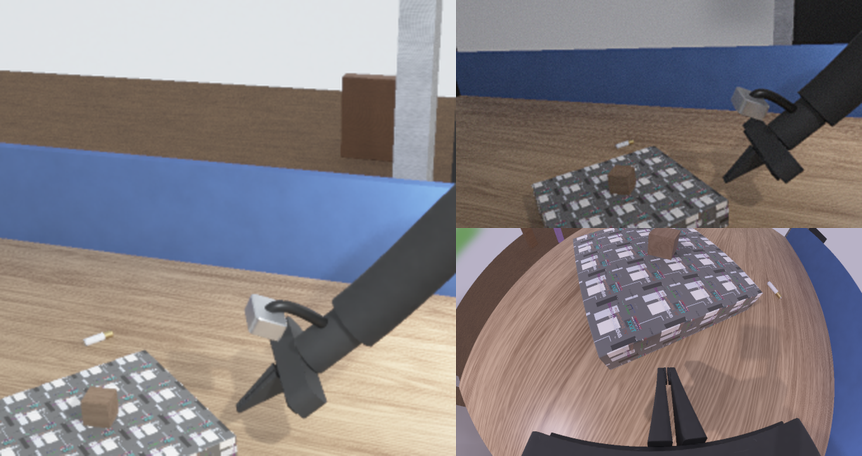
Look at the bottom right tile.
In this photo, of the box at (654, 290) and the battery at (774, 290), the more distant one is the battery.
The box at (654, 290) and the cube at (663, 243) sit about 7 cm from each other.
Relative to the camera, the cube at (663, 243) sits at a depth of 15 cm.
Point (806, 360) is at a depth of 19 cm.
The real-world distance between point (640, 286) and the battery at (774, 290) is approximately 29 cm.
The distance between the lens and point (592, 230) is 29 cm.
